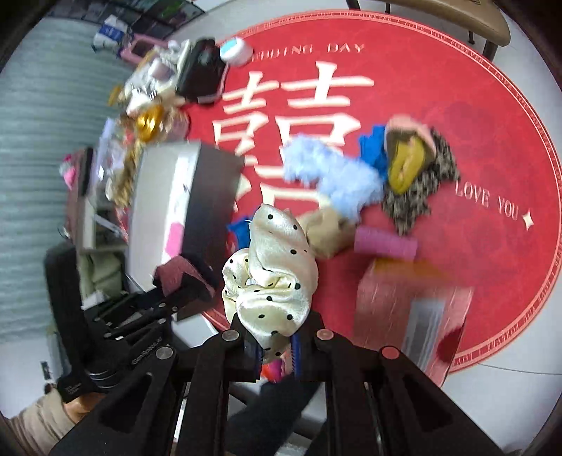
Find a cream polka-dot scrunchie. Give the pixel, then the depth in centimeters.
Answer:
[270, 267], 9.3 centimeters

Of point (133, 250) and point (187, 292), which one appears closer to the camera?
point (187, 292)

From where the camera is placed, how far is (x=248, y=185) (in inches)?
13.21

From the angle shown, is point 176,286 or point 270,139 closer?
point 176,286

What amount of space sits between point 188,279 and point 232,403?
0.93 meters

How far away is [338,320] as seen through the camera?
273 millimetres

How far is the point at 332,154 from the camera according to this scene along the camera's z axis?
0.755 feet

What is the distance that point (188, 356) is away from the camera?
70 mm

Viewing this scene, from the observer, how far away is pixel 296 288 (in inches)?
3.58

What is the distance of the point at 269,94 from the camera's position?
308 millimetres

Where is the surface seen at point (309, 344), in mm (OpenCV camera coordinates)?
(13, 42, 78)

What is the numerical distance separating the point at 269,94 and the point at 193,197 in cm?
21.8

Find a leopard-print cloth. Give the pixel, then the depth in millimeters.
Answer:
(418, 189), 168 millimeters

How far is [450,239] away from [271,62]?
1.332ft

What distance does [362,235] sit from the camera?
0.695ft

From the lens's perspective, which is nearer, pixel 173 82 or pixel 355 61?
pixel 355 61

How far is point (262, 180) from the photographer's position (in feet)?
1.06

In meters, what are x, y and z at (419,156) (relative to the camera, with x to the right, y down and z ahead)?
(0.124, -0.071, 0.146)

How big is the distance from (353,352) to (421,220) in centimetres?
21.7
